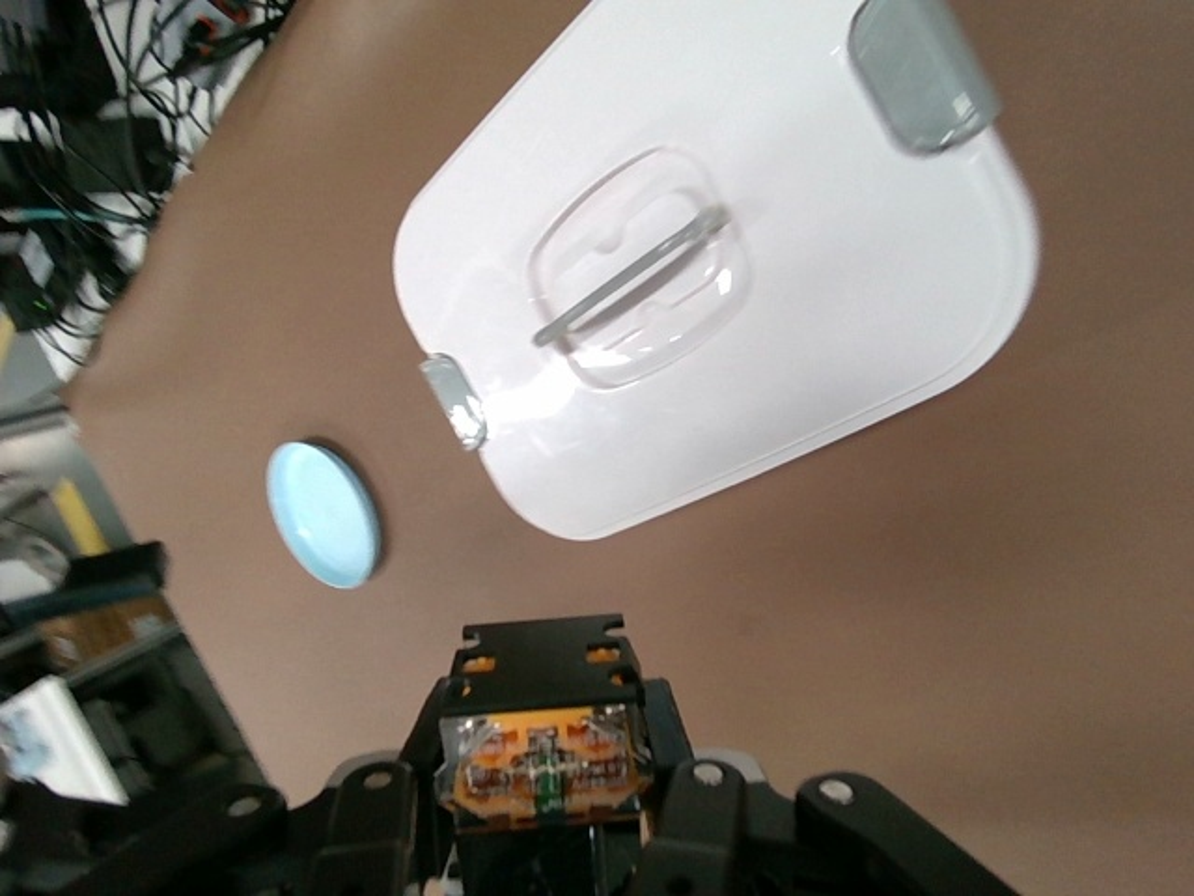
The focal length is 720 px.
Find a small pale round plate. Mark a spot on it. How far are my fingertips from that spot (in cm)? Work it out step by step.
Where the fingertips would meet: pixel (553, 713), depth ≈ 16.4 cm
Small pale round plate: pixel (321, 504), depth ≈ 86.8 cm
Forward = object depth - fingertip depth = 86.8 - 16.4 = 70.4 cm
Right of the fingertips ≈ -32.6 cm
Down from the fingertips ≈ 0.5 cm
Straight-line distance = √(forward² + right² + down²) = √(70.4² + (-32.6)² + 0.5²) = 77.6 cm
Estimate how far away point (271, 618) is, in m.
1.054
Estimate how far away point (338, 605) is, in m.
0.936
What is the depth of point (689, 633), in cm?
62.8
